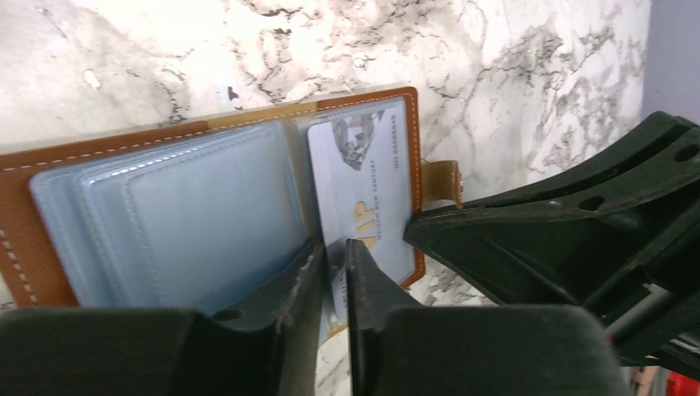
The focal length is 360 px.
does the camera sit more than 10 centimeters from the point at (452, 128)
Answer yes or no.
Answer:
Yes
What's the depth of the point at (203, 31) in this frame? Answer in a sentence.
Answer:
It's roughly 11.2 centimeters from the lens.
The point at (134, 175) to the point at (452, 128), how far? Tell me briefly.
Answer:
Straight line: 16.5 centimeters.
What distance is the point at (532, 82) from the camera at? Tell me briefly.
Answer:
Roughly 26.7 centimeters from the viewpoint.
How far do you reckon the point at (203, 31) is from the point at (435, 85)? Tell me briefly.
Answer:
Around 12.2 centimeters, point to point.
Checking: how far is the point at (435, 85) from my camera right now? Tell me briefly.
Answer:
About 19.2 centimeters.
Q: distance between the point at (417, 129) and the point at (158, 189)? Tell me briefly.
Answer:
About 12.1 centimeters apart.
